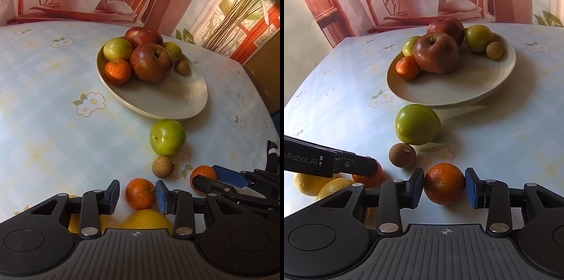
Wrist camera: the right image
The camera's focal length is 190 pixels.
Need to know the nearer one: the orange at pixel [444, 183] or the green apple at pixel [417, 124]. the orange
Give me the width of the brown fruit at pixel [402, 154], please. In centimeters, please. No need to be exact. 3 centimeters
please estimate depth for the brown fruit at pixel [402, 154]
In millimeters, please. 190 millimeters
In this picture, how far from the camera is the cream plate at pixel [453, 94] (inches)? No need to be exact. 10 inches
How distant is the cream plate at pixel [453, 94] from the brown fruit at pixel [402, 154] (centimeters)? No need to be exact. 11 centimeters
